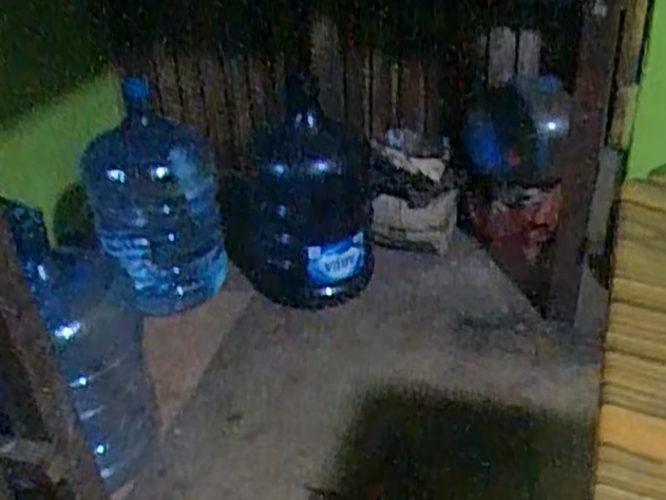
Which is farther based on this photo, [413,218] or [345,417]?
[413,218]

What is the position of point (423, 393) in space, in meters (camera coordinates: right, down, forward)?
(0.169, 0.268, 1.503)

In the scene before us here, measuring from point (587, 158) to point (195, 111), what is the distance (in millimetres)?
775

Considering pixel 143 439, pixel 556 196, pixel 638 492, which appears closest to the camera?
pixel 638 492

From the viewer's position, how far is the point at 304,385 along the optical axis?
61.48 inches

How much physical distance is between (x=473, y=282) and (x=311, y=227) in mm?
411

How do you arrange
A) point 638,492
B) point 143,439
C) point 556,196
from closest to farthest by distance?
point 638,492 → point 143,439 → point 556,196

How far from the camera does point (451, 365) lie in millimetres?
1780

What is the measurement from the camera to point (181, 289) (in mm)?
1622

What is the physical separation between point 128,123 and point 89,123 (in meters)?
0.077

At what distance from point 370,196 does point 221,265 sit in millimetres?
364

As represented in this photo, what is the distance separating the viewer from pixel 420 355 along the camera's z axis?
1833 millimetres

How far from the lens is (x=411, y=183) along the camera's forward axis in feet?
5.758

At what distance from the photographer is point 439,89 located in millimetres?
1614

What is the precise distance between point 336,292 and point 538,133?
0.527m

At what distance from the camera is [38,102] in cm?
141.5

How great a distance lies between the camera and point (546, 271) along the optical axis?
1.779 metres

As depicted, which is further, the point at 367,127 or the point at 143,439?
the point at 367,127

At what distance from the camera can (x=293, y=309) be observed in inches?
65.83

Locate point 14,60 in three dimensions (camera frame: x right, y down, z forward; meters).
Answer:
(-0.491, -0.292, 1.284)

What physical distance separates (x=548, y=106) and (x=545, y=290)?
0.430 metres

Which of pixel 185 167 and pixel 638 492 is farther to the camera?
pixel 185 167

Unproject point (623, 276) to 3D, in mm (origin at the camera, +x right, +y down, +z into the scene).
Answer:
(241, 22, 660)
